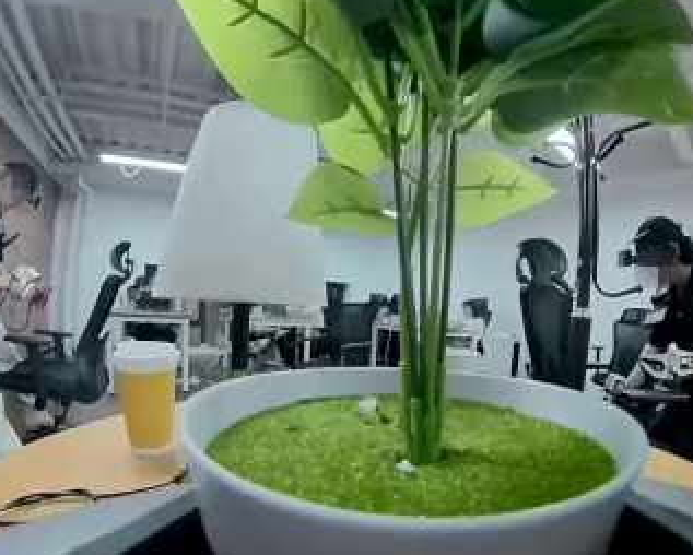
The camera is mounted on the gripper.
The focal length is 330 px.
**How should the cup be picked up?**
Grip its sides gently and keep it upright.

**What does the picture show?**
A leafy plant in a white pot stands in front of a round wooden table with a cup and a lamp, in an office with desks, black chairs and people.

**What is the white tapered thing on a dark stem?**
It is a table lamp with a white shade.

**Work out how far the yellow drink cup at (143, 398) is from the surface at (506, 300). Answer in a sentence.**
The straight-line distance between the yellow drink cup at (143, 398) and the surface at (506, 300) is 4419 mm.

